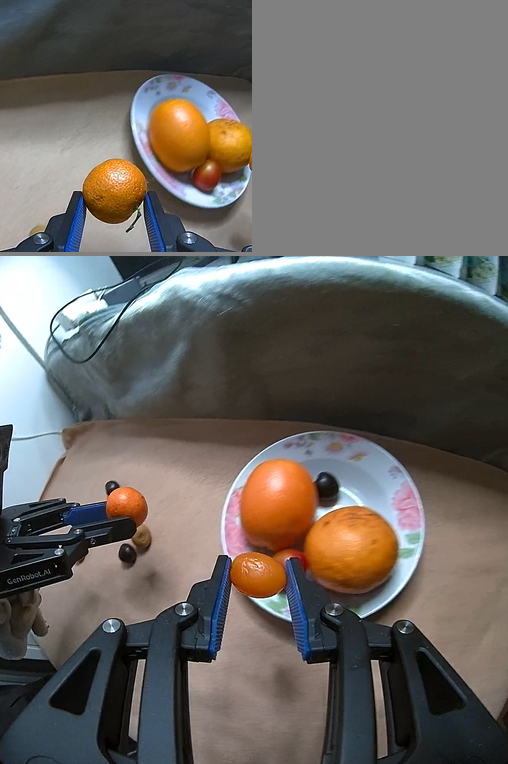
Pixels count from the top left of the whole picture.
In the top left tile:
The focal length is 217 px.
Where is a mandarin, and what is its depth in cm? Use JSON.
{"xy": [114, 190], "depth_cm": 10.5}
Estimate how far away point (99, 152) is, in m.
0.207
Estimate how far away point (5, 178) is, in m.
0.167
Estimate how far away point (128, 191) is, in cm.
10.7
